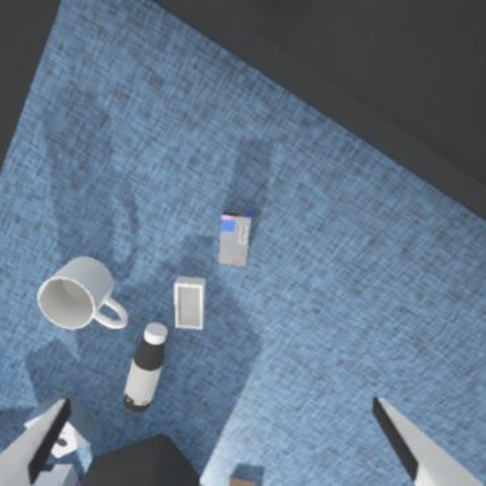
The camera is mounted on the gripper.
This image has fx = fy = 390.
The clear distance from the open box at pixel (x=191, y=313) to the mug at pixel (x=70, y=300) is 2.5 inches.
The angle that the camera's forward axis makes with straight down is 22 deg.
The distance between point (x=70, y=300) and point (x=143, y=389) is 6.5 inches.
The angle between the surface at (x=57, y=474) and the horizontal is 90 deg.
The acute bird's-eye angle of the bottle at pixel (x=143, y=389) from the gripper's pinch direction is 74 deg.
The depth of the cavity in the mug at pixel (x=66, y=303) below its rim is 2.3 inches.
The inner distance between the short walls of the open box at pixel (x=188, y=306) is 2.4 inches.
